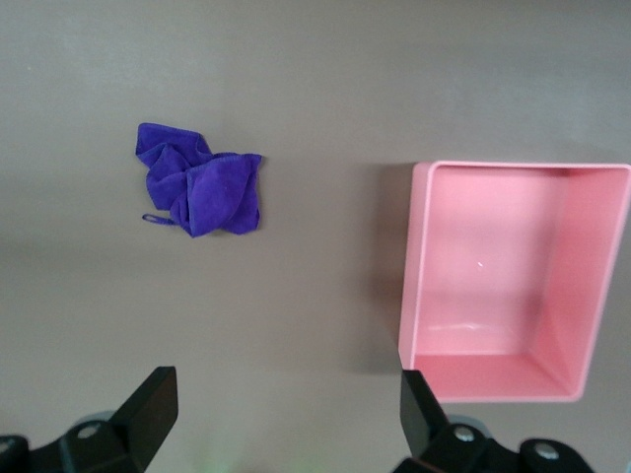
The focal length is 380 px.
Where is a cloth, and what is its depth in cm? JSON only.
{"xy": [207, 189], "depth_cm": 48.1}
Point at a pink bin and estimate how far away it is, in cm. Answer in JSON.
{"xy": [514, 241], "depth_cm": 56.4}
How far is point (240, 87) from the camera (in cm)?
49.3
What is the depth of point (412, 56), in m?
0.489
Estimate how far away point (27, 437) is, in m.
0.633
